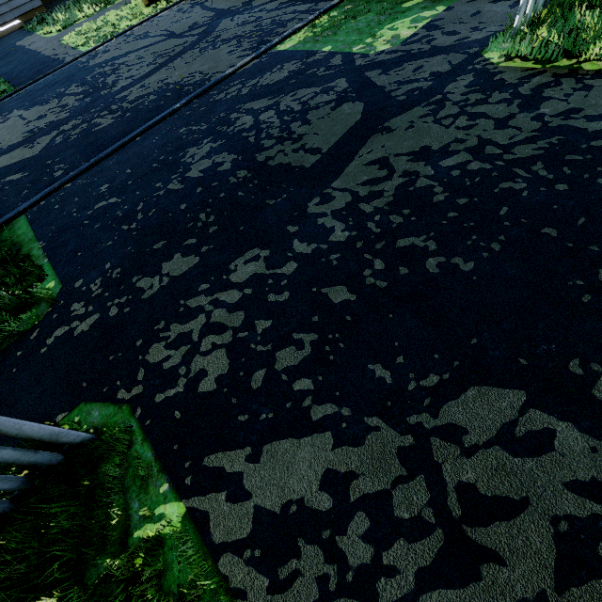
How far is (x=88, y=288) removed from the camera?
3180 millimetres

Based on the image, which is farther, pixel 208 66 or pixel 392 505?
pixel 208 66

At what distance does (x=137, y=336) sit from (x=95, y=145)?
4.75 m

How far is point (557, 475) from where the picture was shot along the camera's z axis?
148 cm

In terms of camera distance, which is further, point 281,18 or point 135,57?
point 135,57

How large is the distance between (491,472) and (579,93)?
3.71 meters

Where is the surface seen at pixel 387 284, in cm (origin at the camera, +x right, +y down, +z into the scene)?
(66, -13, 232)

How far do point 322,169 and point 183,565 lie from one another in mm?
3500

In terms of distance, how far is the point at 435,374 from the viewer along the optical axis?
1862mm

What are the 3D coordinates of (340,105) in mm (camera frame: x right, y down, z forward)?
(520, -2599, 4008)

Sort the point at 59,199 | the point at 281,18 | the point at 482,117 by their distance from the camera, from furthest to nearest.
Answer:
the point at 281,18 → the point at 59,199 → the point at 482,117

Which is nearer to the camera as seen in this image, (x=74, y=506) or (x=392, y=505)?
(x=392, y=505)

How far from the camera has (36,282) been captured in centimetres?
345

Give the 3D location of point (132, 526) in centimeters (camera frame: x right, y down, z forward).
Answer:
(-103, 138, 184)

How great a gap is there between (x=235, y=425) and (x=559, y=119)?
3921 millimetres

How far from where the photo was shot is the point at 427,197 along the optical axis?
2.72 metres

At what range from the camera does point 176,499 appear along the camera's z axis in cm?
186

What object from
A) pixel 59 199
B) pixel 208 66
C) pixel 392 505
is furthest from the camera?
pixel 208 66

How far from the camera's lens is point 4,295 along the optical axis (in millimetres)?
3164

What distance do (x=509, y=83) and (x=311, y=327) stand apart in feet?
12.0

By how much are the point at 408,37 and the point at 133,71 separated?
642 cm

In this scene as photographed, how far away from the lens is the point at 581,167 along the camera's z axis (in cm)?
246

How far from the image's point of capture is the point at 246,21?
733 centimetres
